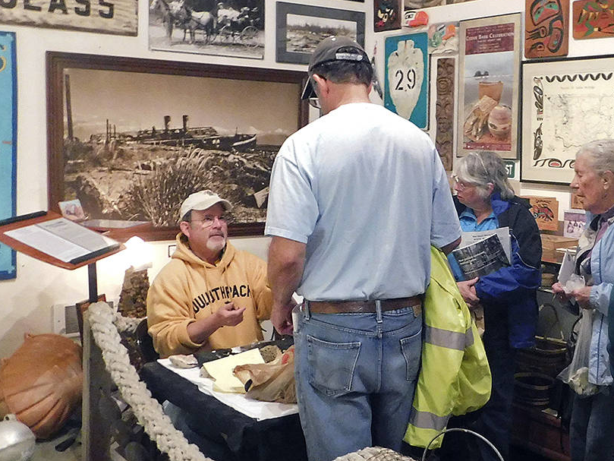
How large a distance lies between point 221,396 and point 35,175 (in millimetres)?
2136

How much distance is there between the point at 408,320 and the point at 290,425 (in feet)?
1.81

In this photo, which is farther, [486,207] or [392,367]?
[486,207]

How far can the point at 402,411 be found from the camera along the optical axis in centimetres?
252

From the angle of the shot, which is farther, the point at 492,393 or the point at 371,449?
the point at 492,393

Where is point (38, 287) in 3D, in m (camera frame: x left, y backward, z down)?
(1.54, -4.31, 0.33)

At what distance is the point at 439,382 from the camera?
2.49 meters

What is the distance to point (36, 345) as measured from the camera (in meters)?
4.01

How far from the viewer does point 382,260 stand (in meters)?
2.40

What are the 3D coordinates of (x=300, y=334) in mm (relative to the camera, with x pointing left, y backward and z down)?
(20, -2489, 344)

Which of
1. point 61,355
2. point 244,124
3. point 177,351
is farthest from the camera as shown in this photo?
point 244,124

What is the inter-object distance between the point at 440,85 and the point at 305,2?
1.09 meters

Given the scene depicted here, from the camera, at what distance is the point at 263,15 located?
4963mm

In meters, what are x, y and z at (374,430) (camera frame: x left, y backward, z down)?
(-0.23, -2.60, 0.69)

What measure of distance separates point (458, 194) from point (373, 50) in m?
2.04

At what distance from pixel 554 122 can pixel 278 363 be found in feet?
7.58

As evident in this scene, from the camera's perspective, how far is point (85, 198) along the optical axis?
14.4 feet

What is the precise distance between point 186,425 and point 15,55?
2.31 metres

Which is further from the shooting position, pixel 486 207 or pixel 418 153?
pixel 486 207

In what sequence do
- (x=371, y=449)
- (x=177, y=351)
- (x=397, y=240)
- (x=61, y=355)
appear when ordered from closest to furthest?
(x=371, y=449) → (x=397, y=240) → (x=177, y=351) → (x=61, y=355)

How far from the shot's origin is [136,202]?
4561mm

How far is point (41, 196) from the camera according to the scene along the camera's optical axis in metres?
4.29

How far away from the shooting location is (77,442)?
382 centimetres
